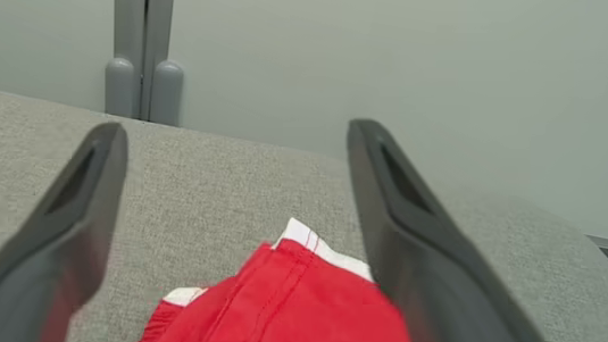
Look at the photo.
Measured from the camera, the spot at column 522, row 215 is 47.3 centimeters away.
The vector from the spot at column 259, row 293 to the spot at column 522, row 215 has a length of 29.9 centimeters.
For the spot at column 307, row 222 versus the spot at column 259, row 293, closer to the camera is the spot at column 259, row 293.
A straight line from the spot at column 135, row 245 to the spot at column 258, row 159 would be 12.5 centimeters long.
